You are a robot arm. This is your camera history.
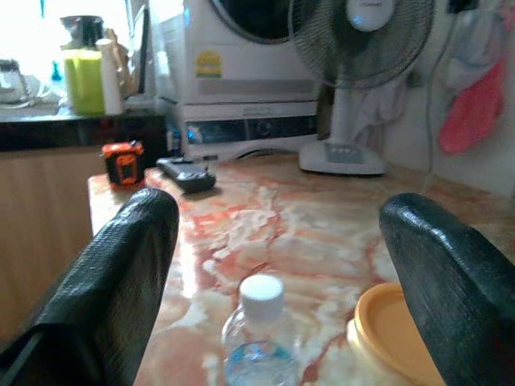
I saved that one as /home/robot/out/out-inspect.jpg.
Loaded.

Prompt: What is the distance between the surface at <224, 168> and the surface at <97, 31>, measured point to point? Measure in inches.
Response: 34.2 inches.

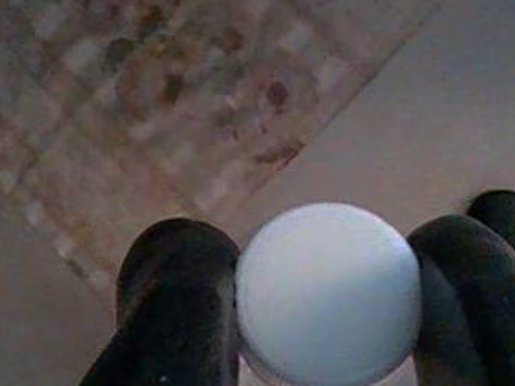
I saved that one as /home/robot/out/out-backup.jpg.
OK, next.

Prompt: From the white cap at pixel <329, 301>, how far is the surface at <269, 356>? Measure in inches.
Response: 0.4 inches.

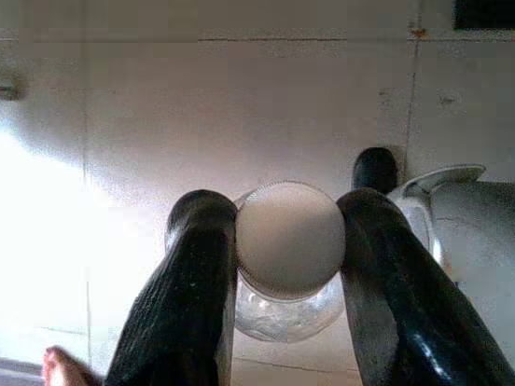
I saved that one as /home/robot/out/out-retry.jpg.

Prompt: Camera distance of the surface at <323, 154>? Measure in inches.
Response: 25.4 inches.

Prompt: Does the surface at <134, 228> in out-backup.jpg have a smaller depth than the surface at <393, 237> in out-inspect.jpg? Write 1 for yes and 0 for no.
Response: 0

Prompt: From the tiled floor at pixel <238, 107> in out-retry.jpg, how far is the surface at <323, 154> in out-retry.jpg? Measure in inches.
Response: 6.7 inches.

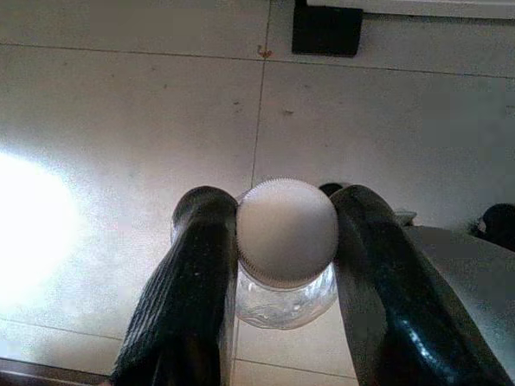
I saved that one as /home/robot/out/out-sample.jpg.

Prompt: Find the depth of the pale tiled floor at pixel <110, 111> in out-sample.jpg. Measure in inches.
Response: 27.7 inches.

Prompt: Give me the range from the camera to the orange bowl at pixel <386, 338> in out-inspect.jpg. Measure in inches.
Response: 11.3 inches.

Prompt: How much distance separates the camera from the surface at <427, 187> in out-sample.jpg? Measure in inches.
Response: 25.0 inches.

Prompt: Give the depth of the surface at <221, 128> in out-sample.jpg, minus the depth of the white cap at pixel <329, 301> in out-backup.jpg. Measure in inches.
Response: 23.0 inches.

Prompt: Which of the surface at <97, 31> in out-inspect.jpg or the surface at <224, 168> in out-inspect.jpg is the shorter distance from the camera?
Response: The surface at <224, 168> in out-inspect.jpg.

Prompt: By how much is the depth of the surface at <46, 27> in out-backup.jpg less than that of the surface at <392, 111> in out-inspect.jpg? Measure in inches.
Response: 15.3 inches.

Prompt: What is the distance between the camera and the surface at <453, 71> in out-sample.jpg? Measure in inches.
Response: 24.0 inches.

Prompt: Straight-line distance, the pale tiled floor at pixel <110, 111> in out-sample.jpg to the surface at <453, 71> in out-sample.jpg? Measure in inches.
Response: 25.7 inches.

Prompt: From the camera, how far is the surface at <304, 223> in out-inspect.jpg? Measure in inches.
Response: 23.6 inches.

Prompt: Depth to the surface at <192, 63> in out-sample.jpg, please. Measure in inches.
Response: 26.3 inches.

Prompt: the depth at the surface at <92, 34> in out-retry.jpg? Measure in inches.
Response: 27.8 inches.

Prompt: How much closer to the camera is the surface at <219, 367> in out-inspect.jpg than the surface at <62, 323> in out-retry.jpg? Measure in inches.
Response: 20.3 inches.

